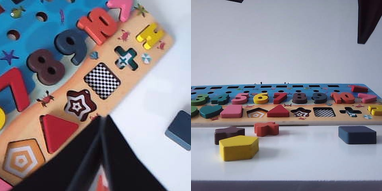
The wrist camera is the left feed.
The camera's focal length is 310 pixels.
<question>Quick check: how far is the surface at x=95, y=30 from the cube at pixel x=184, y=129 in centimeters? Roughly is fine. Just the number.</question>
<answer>15</answer>
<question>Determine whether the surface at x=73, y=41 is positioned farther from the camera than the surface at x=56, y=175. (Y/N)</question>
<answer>Y</answer>
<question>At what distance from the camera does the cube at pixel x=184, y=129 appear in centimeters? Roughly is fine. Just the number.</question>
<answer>33</answer>
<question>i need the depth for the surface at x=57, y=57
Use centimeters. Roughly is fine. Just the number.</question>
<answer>34</answer>
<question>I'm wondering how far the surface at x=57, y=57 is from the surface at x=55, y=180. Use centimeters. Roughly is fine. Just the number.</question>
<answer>28</answer>
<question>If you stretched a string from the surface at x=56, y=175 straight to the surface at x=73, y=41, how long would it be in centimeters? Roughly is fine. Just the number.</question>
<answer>29</answer>
